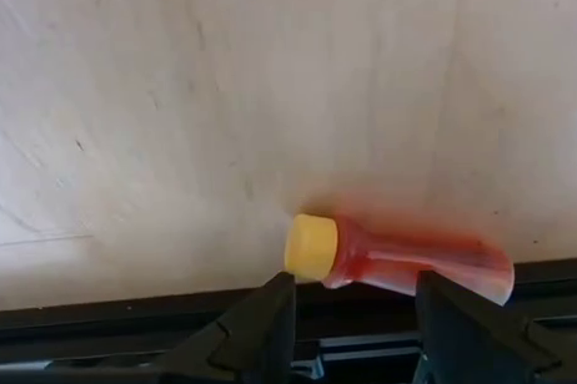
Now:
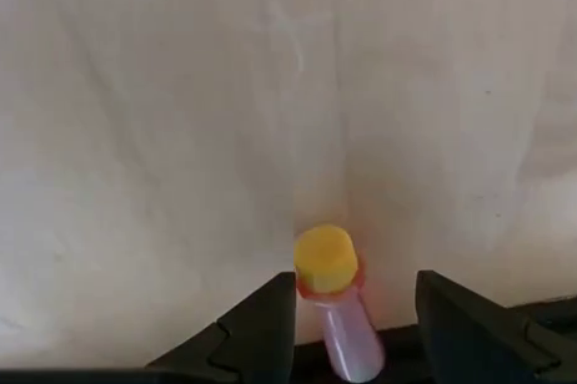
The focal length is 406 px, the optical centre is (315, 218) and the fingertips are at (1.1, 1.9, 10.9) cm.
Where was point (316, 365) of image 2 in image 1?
[370, 304]
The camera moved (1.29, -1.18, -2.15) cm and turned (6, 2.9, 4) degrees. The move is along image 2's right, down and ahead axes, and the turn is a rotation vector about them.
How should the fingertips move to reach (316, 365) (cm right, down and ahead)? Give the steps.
In image 1: (370, 304)
Lens distortion: small
With the camera's turn undone = (370, 304) rotated by (-6, -2.9, -4) degrees = (358, 345)
Parallax in x = 358 − 316 = 42 px
Pixels from centre = 358 − 315 = 43 px
Depth = (focal length × move right − pixels from centre × move ahead) / parallax = (406 × 1.29 − 43 × (-2.15)) / 42 = (523.74 − (-92.45)) / 42 = 616.19 / 42 = 14.7 cm
Right of the camera = (x − centre x) × depth / focal length = (316 − 315) × 14.7 / 406 = 0.0 cm
Down from the camera = (y − centre y) × depth / focal length = (365 − 218) × 14.7 / 406 = 5.3 cm
From the fingertips = (right, down, depth) − fingertips = (0.0, 5.3, 14.7) − (1.1, 1.9, 10.9) = (-1.1, 3.4, 3.8) cm
Between the fingers? no
